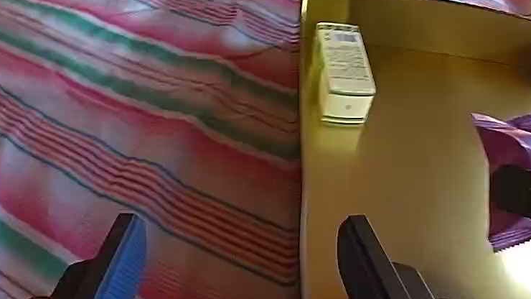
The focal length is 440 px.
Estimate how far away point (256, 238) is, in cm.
22.9
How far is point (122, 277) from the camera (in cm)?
9.2
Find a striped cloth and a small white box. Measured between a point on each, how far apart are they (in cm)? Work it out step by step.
Striped cloth: at (64, 60), depth ≈ 32.2 cm
Small white box: at (340, 53), depth ≈ 29.3 cm
Offset across the image ≈ 20.4 cm
Depth offset = 32.2 − 29.3 = 2.9 cm
Total distance = √(offset across the image² + depth offset²) = √(20.4² + 2.9²) = 20.6 cm
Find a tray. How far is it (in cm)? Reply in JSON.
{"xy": [412, 169], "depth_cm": 26.6}
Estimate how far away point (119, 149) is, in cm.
26.5
